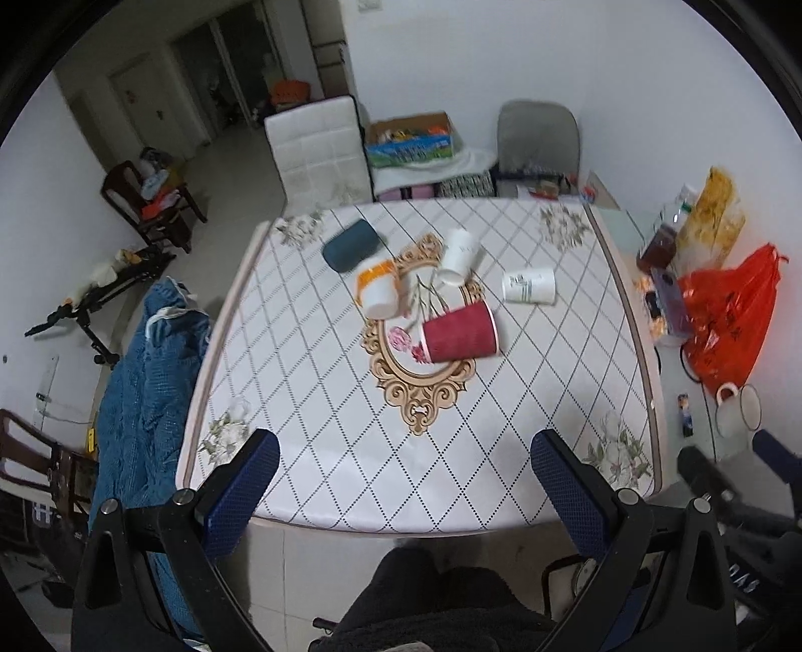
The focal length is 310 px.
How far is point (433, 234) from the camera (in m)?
0.64
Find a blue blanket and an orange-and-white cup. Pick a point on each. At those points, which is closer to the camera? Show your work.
Blue blanket: pixel (143, 411), depth ≈ 79.0 cm
Orange-and-white cup: pixel (377, 275), depth ≈ 51.4 cm
Compare the depths: 51.4 < 79.0
Answer: orange-and-white cup
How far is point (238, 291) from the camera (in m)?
0.64
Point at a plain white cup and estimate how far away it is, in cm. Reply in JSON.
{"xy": [460, 252], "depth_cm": 53.3}
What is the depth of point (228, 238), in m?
1.93
